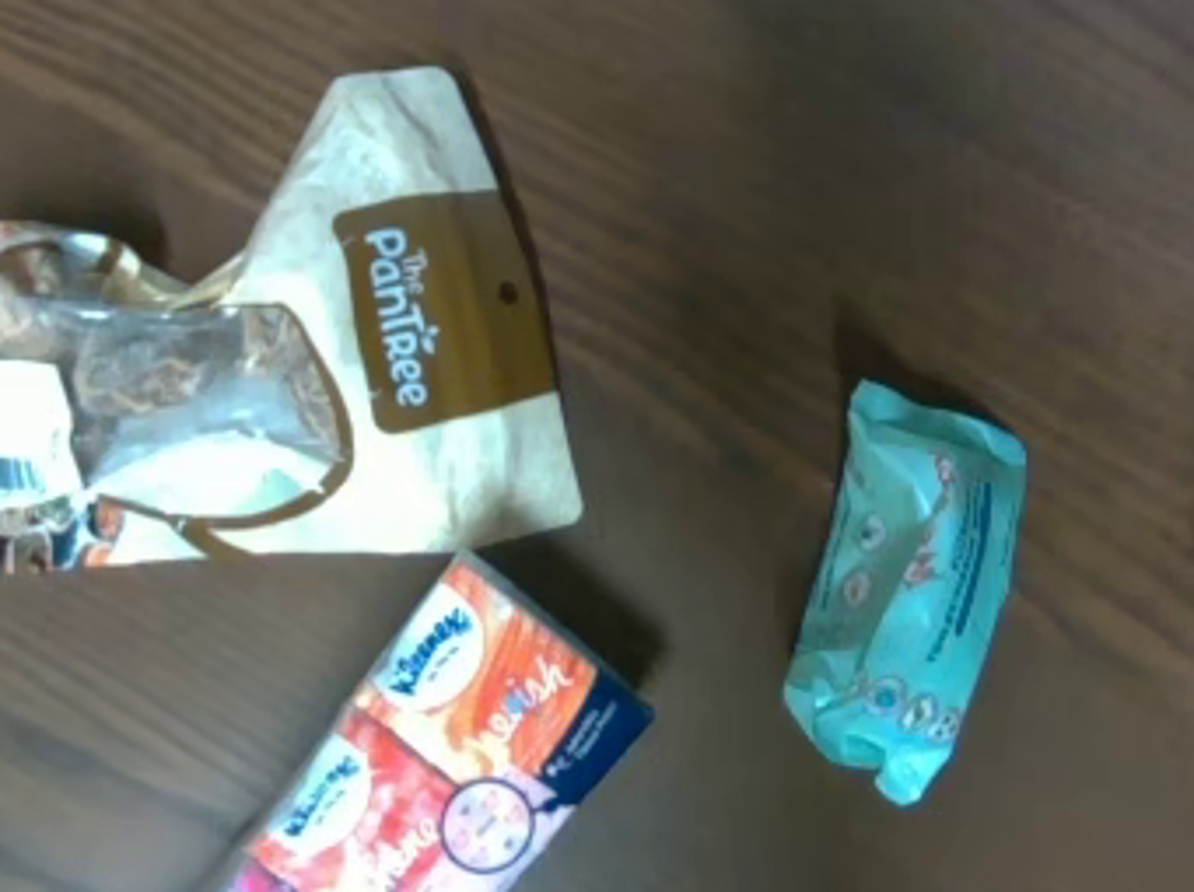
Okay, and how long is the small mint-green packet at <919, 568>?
I'd guess 0.115 m.
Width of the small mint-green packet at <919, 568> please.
It measures about 0.056 m.
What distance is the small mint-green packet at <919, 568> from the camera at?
0.340 m, roughly.
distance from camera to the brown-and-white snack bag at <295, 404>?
Estimated at 0.361 m.
